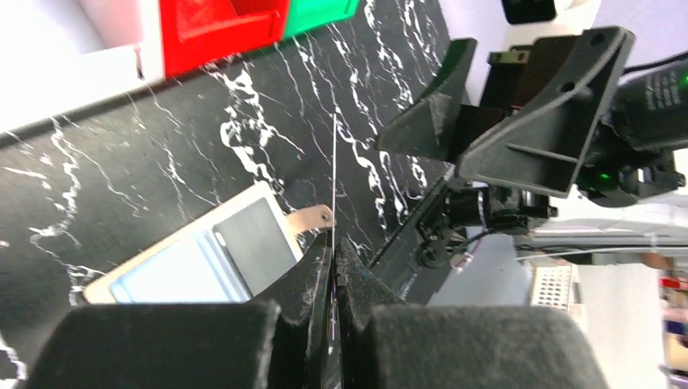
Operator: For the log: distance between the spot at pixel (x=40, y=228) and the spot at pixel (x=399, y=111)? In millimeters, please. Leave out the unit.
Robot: 422
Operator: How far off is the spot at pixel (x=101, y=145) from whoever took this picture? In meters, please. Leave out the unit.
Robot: 0.230
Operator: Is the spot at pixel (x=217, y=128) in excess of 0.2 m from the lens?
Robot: Yes.
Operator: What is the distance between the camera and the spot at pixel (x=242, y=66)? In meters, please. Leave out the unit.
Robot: 0.316
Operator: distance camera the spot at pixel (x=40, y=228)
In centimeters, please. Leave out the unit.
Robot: 20.4
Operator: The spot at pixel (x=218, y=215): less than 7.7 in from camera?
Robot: No.
